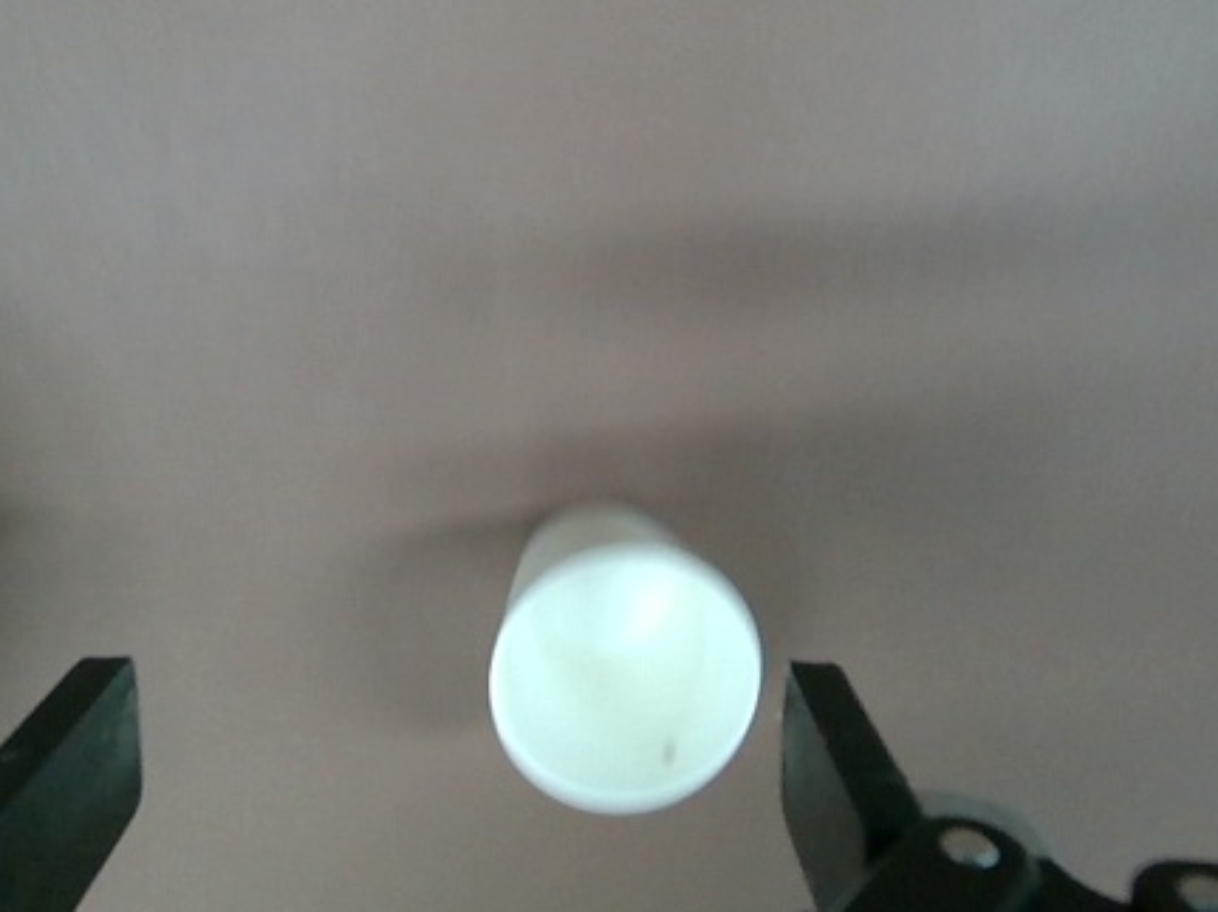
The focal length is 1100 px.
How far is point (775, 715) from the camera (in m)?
0.400
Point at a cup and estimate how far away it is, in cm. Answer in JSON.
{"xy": [623, 667], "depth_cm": 31.4}
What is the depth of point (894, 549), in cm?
39.7
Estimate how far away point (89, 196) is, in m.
0.370
